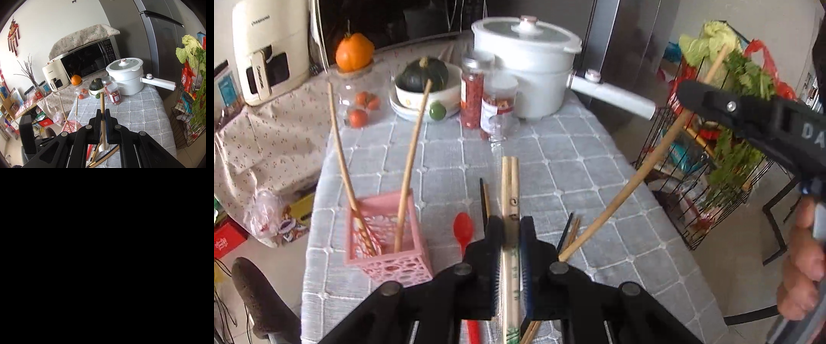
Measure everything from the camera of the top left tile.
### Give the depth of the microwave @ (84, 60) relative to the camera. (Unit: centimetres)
59.9

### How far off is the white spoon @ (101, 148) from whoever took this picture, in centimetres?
26.4

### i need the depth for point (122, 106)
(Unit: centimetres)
42.8

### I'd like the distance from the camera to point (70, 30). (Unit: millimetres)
660

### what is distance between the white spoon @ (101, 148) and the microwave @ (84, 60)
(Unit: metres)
0.603

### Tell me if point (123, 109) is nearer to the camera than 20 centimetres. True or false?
False.

